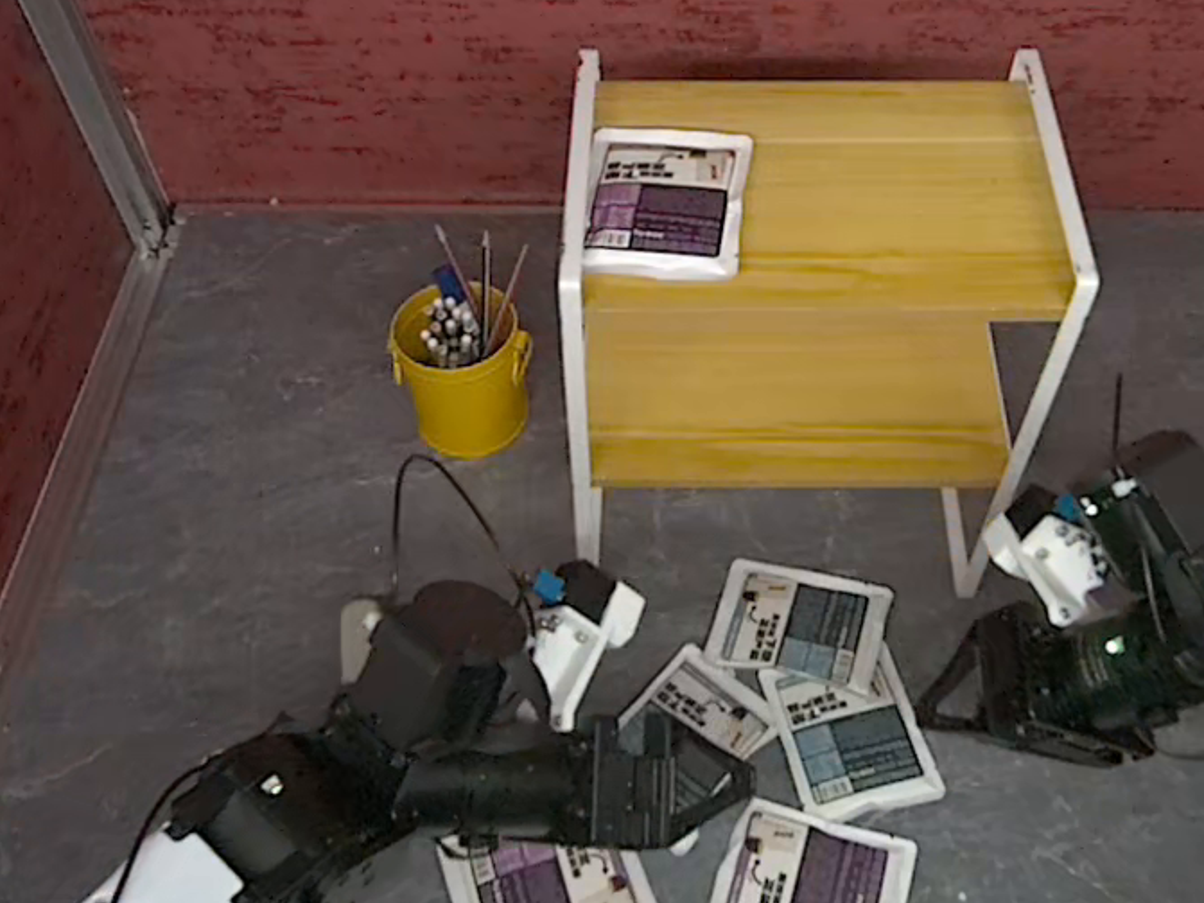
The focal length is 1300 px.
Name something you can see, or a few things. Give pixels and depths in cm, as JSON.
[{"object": "yellow pen cup", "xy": [476, 410], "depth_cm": 102.7}, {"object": "pens in cup", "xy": [458, 333], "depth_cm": 92.5}]
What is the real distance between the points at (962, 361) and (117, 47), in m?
0.769
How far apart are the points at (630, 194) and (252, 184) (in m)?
0.636
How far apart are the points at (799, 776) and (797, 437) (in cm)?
23.2
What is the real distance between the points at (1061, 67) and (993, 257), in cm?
47.2
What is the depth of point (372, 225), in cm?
122.6
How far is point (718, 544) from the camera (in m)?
1.013
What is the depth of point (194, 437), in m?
1.074
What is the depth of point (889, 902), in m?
0.833
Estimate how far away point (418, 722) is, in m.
0.594
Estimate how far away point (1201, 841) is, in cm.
87.3
